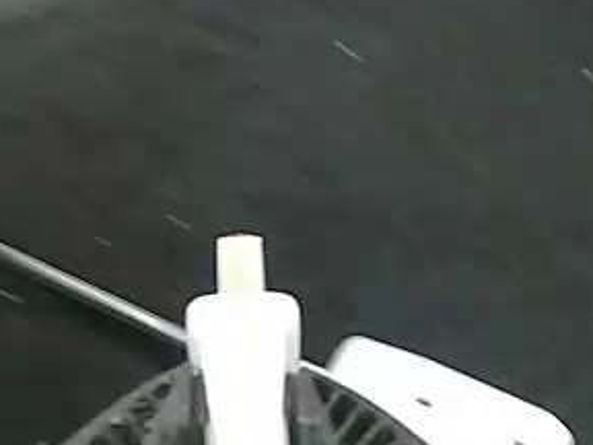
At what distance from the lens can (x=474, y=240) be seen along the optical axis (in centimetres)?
21.8

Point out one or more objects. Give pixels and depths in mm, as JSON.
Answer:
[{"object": "socket", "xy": [460, 421], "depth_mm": 189}]

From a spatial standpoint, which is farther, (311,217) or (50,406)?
(311,217)

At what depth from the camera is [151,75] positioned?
0.727 feet

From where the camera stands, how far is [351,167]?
22.0 centimetres

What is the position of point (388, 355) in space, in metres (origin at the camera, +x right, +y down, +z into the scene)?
(0.019, 0.028, 0.195)

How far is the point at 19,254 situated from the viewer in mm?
203

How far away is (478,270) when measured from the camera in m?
0.215

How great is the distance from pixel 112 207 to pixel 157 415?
0.329 ft

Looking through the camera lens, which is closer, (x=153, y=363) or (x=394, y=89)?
(x=153, y=363)

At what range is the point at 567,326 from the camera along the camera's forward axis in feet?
0.699

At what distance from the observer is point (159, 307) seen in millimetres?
203

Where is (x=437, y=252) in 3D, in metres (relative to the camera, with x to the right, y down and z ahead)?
(0.033, 0.007, 0.216)

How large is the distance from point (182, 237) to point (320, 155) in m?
0.038

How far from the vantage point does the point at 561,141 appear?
230 mm

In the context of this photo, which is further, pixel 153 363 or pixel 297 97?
pixel 297 97

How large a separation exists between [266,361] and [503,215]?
0.361 feet

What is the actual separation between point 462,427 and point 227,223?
0.069m
